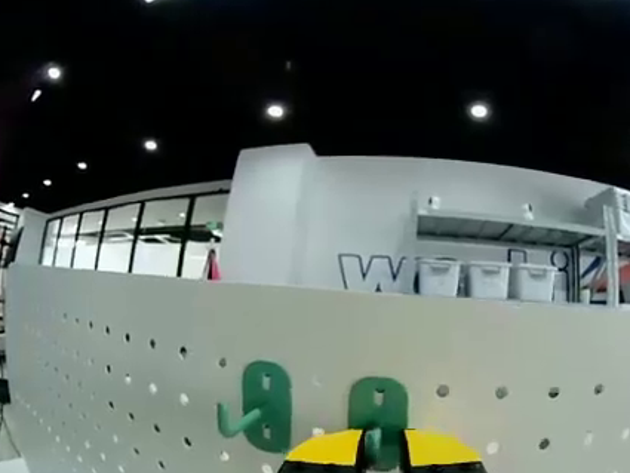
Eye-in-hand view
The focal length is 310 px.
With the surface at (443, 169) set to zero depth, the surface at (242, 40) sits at -48.2 cm.
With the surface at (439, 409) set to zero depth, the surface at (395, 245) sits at 242.1 cm.
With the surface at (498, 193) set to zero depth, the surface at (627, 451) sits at -233.5 cm.
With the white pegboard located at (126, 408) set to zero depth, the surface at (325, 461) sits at -8.2 cm.
